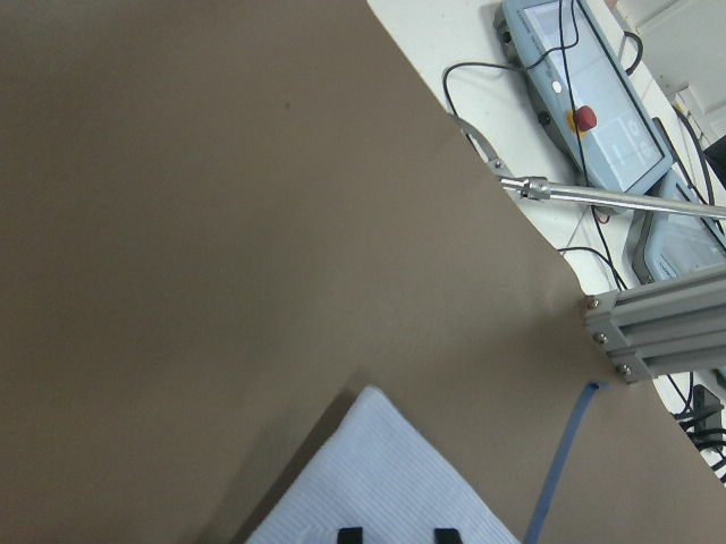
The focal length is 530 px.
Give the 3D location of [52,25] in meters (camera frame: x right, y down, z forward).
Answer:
(-0.139, -0.112, 0.235)

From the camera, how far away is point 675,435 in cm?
43.4

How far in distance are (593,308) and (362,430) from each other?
0.226m

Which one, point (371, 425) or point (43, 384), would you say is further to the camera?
point (371, 425)

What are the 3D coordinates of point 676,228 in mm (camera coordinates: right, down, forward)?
(433, -65, 729)

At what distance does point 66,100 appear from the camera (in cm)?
22.9

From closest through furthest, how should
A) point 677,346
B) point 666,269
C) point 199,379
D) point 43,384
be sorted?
point 43,384 < point 199,379 < point 677,346 < point 666,269

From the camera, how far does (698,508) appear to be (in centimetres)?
42.3

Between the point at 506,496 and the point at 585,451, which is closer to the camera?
the point at 506,496

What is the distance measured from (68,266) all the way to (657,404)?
1.425 feet

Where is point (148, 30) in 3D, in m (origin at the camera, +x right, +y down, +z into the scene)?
(-0.107, -0.122, 0.262)

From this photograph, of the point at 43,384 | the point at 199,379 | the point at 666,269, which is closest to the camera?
the point at 43,384

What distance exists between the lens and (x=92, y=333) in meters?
0.209

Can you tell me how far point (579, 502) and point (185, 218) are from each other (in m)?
0.300

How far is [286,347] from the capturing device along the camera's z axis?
25.6 centimetres

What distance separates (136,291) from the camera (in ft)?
0.734

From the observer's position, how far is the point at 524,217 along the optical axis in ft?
1.304

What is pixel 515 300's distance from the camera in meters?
0.365

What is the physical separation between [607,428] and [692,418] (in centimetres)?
26.0

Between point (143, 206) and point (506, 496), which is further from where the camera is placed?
point (506, 496)

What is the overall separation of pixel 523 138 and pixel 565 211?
10.1 centimetres

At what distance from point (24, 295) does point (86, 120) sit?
0.083 m

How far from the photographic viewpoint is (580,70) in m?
0.691
